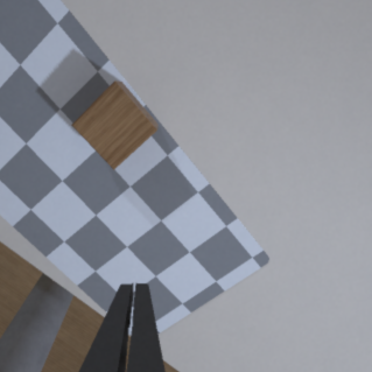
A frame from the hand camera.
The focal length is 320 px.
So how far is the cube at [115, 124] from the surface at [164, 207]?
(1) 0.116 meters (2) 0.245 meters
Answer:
1
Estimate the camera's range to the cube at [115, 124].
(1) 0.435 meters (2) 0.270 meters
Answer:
2
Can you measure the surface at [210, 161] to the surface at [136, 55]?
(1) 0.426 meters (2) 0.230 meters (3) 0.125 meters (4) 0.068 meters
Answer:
3
